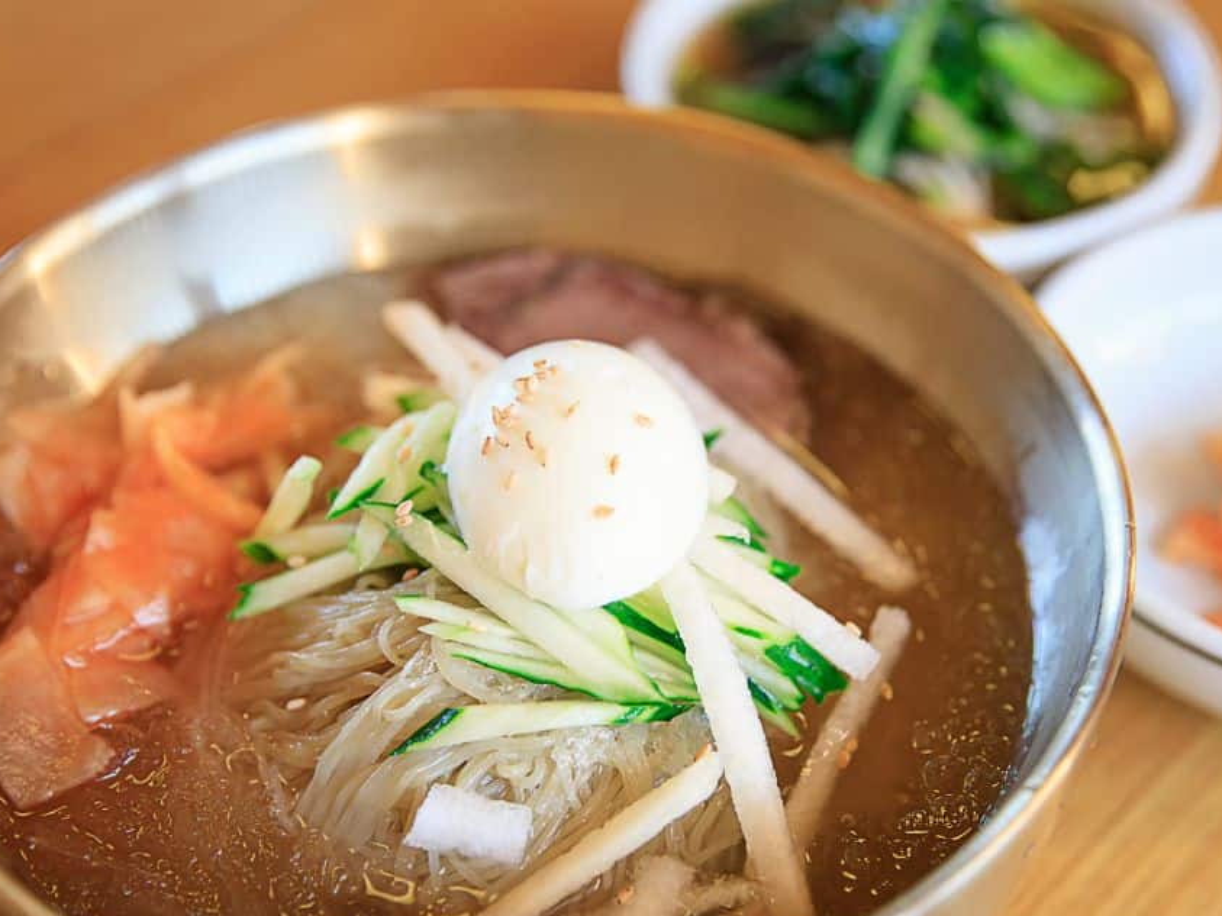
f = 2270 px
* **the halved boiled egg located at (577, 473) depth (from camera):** 32 centimeters
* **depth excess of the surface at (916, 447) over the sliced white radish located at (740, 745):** 6 centimeters
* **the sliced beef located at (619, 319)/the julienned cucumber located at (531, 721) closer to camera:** the julienned cucumber
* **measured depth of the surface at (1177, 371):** 46 centimeters
